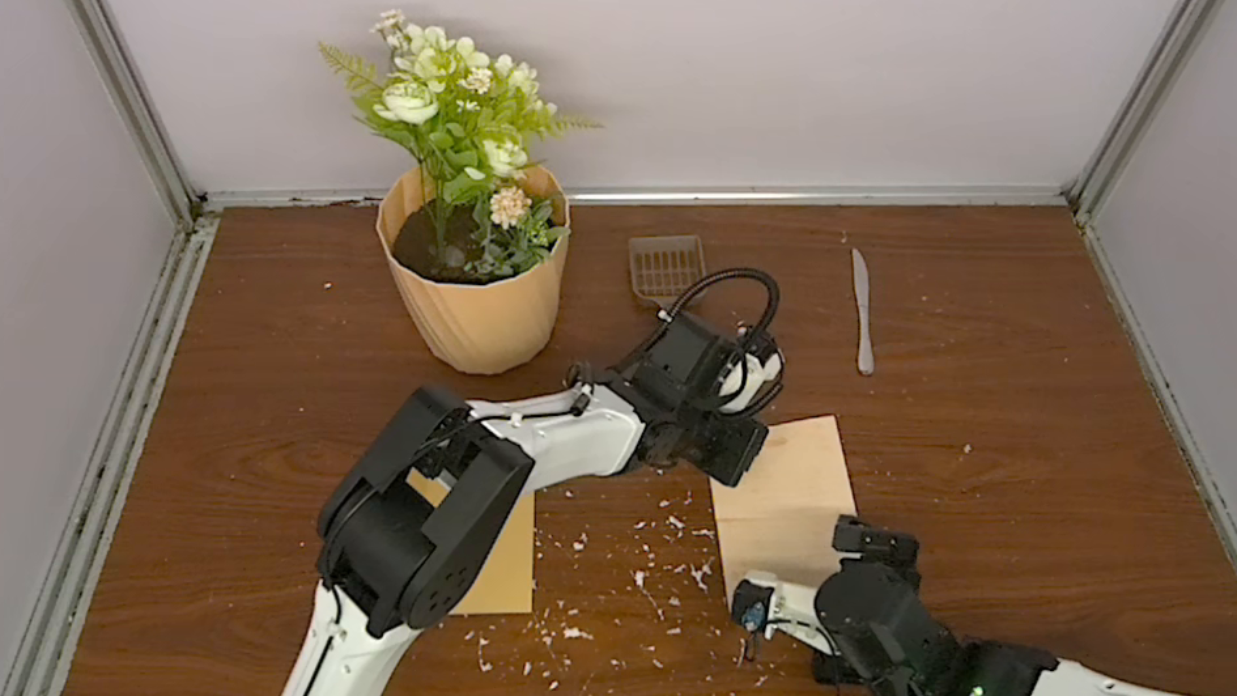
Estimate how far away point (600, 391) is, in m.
0.764
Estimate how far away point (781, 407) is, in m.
0.845
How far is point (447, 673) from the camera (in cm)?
86.0
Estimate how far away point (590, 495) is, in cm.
96.9
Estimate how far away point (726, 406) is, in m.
0.872
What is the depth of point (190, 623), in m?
0.889
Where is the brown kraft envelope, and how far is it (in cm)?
(508, 574), 91.0 cm
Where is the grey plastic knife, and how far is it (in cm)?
(864, 348), 108.1 cm
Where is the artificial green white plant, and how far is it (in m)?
(471, 131), 0.881 m
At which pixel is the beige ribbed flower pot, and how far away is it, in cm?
(471, 322), 97.0 cm
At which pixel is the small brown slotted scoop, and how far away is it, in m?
(667, 268), 1.159 m
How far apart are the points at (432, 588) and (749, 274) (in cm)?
40.3
